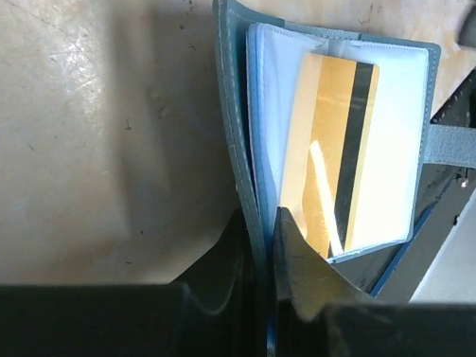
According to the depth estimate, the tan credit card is 16 cm from the camera.
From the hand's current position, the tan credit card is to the right.
